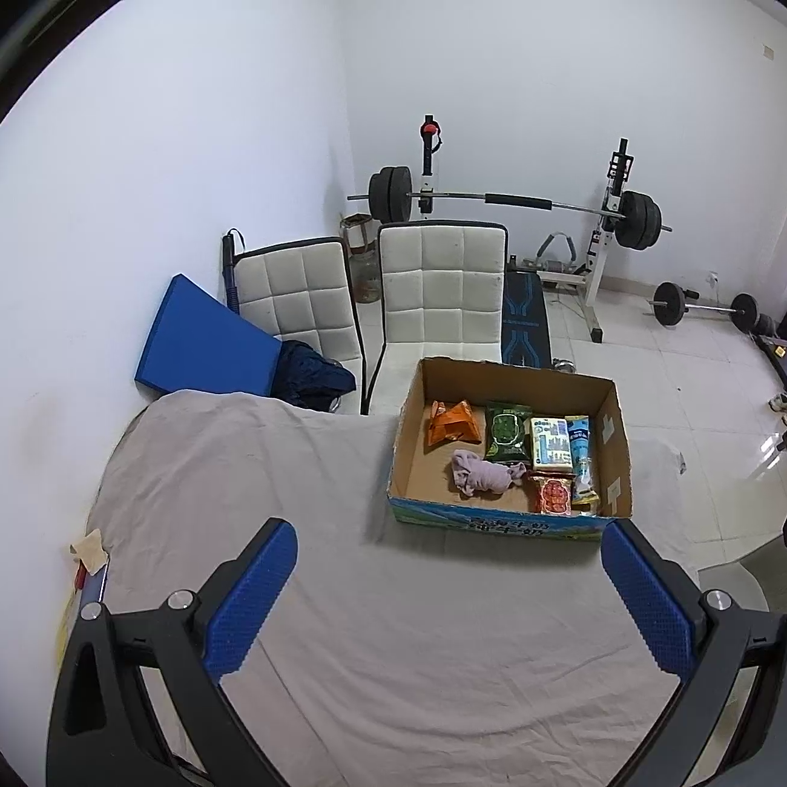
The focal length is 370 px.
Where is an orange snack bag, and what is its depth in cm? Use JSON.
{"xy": [452, 424], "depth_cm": 56.7}
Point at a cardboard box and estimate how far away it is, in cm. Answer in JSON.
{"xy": [553, 391], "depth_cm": 58.0}
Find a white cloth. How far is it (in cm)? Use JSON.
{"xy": [412, 654], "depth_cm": 38.3}
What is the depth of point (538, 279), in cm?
178.3
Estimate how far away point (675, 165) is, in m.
1.378
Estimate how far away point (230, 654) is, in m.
0.065
